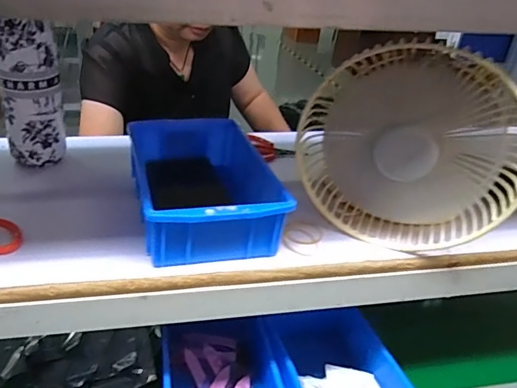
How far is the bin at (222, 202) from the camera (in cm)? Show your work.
Edge pixels: (139, 201), (296, 201)
Physical span: about 16.6 cm
Apparent span = 296 - 139 = 157 px
Focal length: about 460 px
Distance = focal length * physical span / apparent span = 460 * 16.6 / 157 = 48.6 cm
